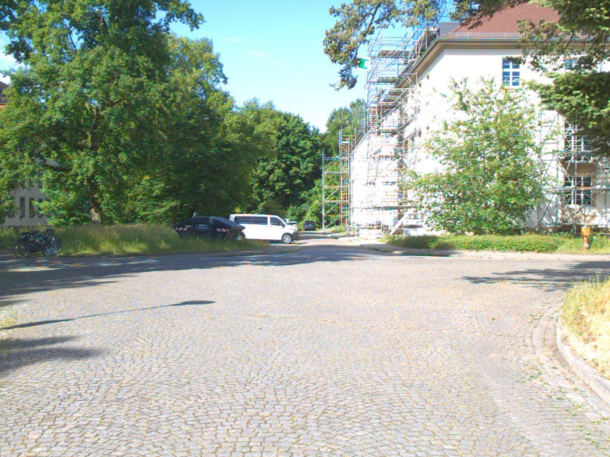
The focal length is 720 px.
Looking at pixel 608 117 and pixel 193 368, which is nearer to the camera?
pixel 193 368

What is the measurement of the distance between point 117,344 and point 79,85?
139 ft

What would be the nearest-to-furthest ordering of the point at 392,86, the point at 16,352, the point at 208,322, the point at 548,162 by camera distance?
1. the point at 16,352
2. the point at 208,322
3. the point at 548,162
4. the point at 392,86

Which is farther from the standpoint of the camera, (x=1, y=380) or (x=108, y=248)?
(x=108, y=248)

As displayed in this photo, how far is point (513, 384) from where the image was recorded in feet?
22.2

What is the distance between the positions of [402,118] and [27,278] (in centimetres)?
4255

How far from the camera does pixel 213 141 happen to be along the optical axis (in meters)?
72.5

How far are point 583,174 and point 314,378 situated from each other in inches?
1653

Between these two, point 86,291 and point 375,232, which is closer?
point 86,291

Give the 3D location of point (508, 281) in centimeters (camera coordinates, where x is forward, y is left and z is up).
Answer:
(1751, -495, -123)

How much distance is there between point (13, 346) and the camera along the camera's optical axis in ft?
29.4

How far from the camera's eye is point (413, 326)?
10.2m

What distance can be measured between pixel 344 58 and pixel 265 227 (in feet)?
119

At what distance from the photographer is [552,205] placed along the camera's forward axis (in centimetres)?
4479

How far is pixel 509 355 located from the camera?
8207 mm

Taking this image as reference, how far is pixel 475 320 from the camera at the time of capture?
10.8 metres

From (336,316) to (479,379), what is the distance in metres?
4.24

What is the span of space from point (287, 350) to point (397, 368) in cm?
149

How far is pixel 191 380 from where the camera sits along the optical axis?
22.4 ft

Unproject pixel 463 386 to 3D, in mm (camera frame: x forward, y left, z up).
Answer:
(6670, -1471, -1403)

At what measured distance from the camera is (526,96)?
4461cm

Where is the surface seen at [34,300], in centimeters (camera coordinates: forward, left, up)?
(1400, 530, -134)

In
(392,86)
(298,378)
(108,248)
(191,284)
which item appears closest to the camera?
(298,378)
